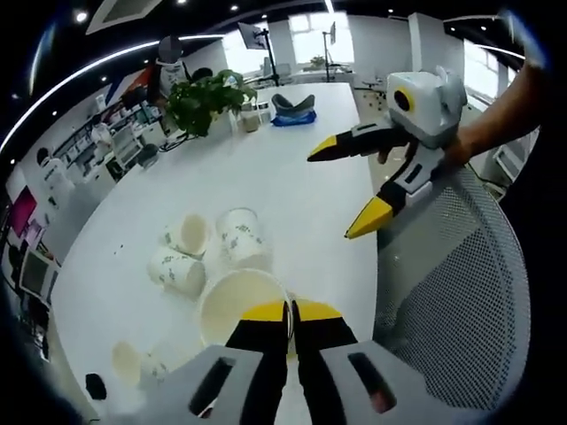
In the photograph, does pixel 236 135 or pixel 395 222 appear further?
pixel 236 135

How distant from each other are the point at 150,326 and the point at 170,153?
80.2 centimetres

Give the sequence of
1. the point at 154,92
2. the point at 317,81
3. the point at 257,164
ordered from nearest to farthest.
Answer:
1. the point at 257,164
2. the point at 154,92
3. the point at 317,81

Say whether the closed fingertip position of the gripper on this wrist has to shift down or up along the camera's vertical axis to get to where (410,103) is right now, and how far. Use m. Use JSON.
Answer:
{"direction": "up", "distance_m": 0.149}

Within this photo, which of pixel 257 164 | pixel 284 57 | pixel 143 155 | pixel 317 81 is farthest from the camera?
pixel 284 57

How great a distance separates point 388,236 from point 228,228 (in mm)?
263

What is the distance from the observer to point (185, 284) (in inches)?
9.18

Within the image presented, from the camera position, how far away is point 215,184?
1.540 ft

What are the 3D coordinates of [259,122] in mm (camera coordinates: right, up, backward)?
(-122, 380, -725)

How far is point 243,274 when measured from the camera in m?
0.126

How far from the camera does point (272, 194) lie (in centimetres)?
40.3

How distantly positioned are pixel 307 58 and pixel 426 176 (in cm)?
512.2

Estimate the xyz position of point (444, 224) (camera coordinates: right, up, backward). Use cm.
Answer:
(20.3, -1.6, -18.0)

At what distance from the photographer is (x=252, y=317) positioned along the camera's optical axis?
0.274ft

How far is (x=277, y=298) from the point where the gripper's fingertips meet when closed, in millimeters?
11

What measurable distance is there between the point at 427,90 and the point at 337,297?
262 mm

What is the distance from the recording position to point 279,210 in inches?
14.40

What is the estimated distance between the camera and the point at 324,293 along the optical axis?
240mm

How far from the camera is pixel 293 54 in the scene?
351.0cm

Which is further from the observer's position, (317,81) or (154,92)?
(317,81)

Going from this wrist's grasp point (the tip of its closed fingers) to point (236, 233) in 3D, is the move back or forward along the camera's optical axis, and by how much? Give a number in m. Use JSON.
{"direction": "forward", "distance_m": 0.135}

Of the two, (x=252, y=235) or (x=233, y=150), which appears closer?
(x=252, y=235)

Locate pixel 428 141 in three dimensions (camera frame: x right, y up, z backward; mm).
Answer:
(137, 69, -135)

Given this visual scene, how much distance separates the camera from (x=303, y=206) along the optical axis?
363mm

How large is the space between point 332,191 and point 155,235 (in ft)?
1.402

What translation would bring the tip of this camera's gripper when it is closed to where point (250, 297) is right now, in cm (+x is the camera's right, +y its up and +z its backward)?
(-2.5, -1.2, -0.2)

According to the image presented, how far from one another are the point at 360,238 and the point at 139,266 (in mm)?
463
